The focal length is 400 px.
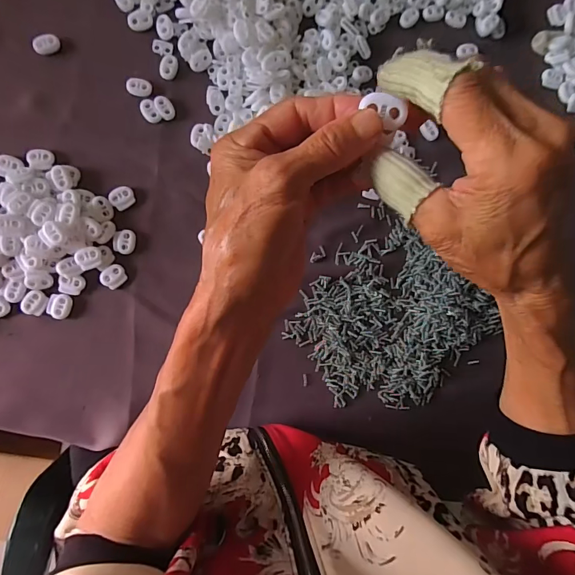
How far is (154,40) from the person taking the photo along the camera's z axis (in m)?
0.38

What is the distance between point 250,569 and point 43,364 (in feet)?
0.79

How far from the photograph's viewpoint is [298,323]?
1.282ft

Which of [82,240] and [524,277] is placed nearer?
[524,277]

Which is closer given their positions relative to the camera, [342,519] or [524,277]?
[524,277]

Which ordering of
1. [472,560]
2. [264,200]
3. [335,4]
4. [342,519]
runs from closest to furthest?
[264,200], [472,560], [342,519], [335,4]

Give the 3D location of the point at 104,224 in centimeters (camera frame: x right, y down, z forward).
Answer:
(-16.5, -5.7, 36.3)

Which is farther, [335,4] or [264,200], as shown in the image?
[335,4]

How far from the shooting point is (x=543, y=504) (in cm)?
25.9

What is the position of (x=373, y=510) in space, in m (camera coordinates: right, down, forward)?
(0.058, 0.151, 0.274)

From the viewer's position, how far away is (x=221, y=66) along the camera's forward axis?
1.254 ft

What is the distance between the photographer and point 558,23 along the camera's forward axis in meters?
0.43

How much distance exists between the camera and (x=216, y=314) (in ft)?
0.64

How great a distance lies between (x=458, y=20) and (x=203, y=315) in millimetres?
427

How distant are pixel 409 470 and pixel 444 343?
12.6 cm

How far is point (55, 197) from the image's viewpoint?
1.169 feet

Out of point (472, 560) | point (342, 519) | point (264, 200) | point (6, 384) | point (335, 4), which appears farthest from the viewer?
point (335, 4)

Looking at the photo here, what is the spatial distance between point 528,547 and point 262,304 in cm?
24.6

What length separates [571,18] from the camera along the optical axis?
43.0 cm

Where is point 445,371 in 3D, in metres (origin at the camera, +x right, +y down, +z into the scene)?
(0.161, 0.086, 0.411)

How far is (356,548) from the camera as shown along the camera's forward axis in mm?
270

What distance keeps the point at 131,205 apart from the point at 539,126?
32.2 cm
